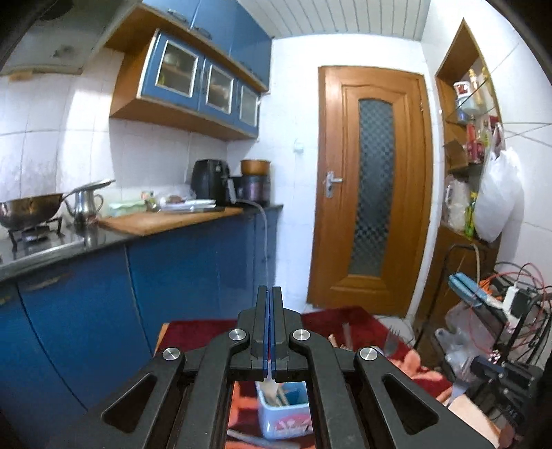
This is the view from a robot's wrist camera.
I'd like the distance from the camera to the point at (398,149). Around 3.9 feet.
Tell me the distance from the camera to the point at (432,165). About 3.7 feet.
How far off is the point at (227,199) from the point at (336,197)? Best guess: 2.4 feet.
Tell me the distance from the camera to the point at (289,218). I'd say 5.4 feet.
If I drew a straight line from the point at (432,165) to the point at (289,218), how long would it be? Approximately 3.9 feet.
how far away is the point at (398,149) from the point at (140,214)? The distance is about 5.2 feet.
